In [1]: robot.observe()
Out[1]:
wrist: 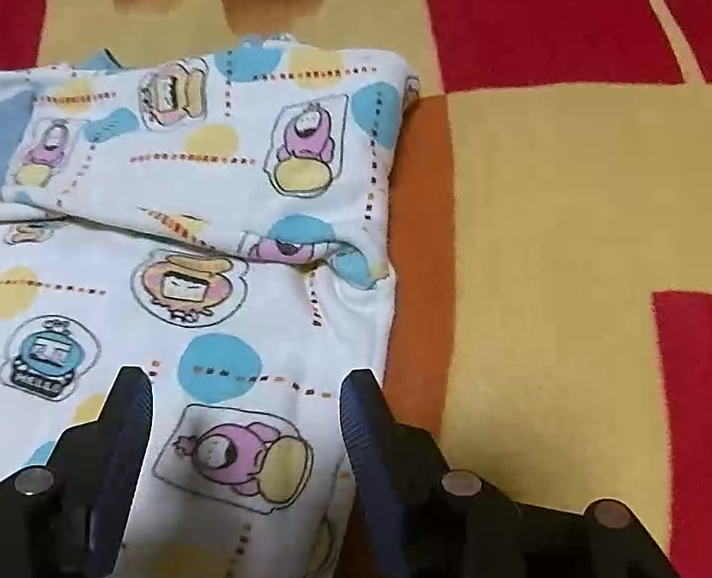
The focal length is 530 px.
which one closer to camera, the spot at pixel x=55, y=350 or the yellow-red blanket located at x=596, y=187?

The spot at pixel x=55, y=350.

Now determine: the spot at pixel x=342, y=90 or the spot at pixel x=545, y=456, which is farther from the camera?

The spot at pixel x=342, y=90.

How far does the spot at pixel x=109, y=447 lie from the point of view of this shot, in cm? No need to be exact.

About 8 cm.

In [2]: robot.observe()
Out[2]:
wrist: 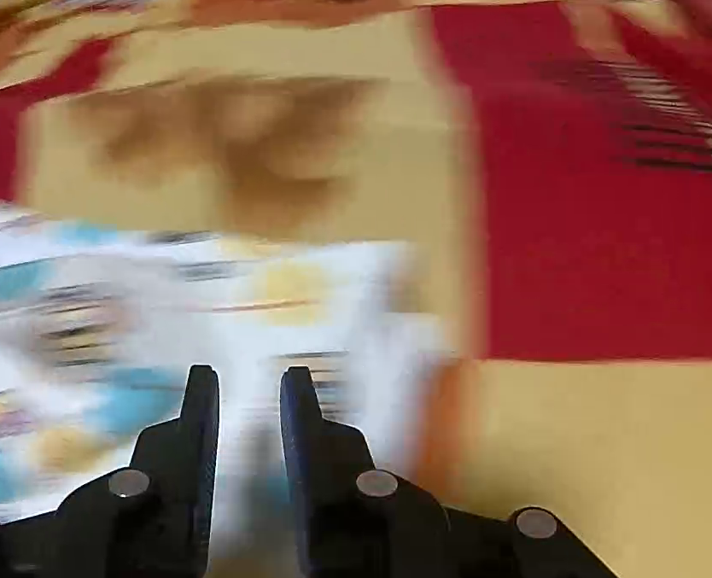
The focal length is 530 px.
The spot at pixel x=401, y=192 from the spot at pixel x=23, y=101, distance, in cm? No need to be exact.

About 27 cm.

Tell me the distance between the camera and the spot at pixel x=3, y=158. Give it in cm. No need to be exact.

About 28 cm.

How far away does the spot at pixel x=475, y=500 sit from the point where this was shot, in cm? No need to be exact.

About 17 cm.

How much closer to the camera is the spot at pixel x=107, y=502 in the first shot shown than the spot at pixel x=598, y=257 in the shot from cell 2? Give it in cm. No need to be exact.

12 cm.

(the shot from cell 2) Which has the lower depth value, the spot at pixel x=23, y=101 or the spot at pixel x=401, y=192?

The spot at pixel x=401, y=192.

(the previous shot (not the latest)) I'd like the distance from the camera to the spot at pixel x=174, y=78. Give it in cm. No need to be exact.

About 22 cm.

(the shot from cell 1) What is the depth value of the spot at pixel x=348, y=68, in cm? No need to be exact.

About 21 cm.

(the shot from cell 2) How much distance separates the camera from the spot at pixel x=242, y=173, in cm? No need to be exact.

About 23 cm.

